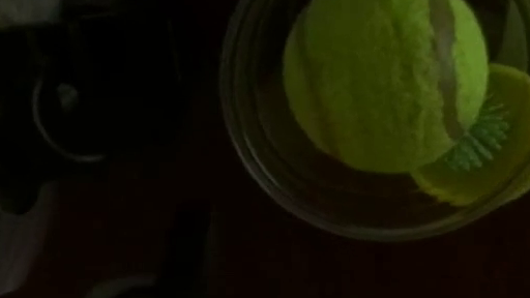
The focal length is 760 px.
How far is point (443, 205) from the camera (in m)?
0.221
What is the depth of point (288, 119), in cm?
21.7
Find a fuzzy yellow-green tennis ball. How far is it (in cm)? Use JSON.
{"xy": [383, 47], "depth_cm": 17.1}
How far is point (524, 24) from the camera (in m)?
0.206
